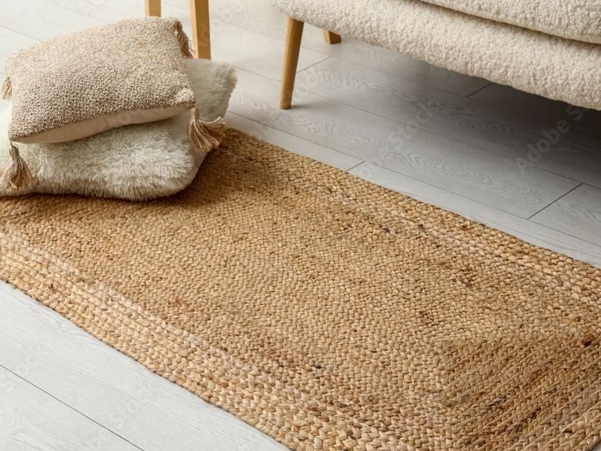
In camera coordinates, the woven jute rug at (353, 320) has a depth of 1.96 meters.
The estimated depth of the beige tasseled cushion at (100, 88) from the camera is 2.16 meters.
